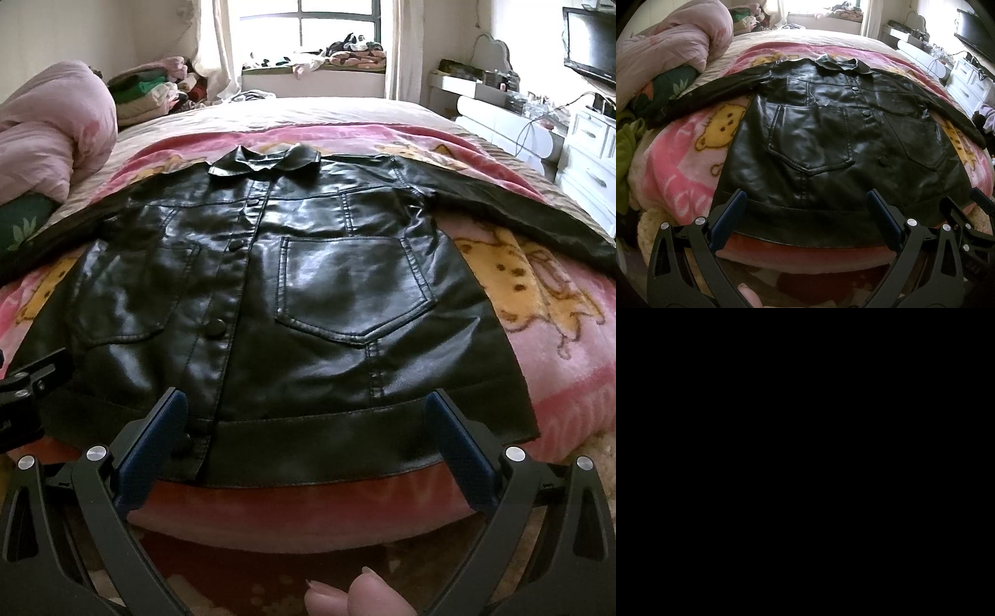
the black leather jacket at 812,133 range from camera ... 9 inches
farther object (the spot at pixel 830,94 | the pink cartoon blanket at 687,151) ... The spot at pixel 830,94
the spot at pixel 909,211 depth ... 6 inches
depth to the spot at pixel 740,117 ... 10 inches
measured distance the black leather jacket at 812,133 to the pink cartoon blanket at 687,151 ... 9 inches
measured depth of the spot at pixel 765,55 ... 21 inches
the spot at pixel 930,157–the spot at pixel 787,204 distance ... 10 inches
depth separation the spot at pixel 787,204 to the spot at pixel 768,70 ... 8 inches
